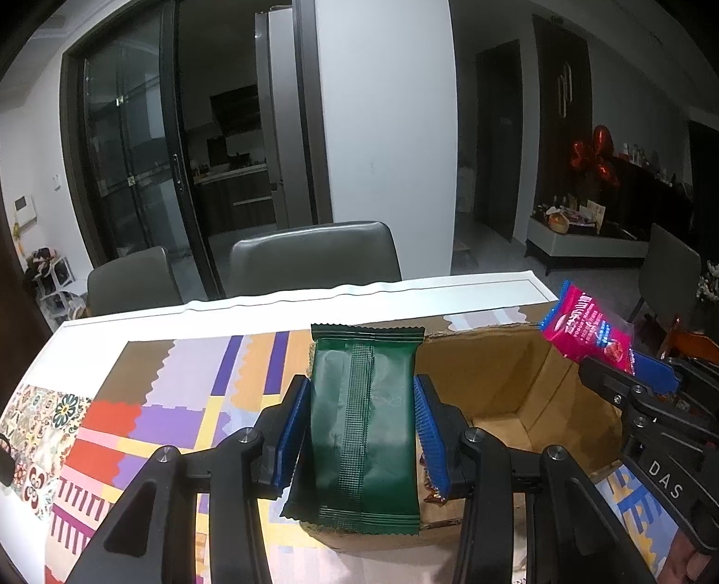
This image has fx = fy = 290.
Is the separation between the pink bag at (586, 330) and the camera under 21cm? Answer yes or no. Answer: Yes
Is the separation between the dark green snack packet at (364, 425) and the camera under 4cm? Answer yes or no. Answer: No
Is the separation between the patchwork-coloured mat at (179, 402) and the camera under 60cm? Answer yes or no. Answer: Yes
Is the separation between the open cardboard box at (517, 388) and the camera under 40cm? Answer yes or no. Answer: Yes
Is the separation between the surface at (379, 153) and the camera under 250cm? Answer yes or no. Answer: Yes
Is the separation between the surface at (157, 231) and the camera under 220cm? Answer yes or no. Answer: Yes
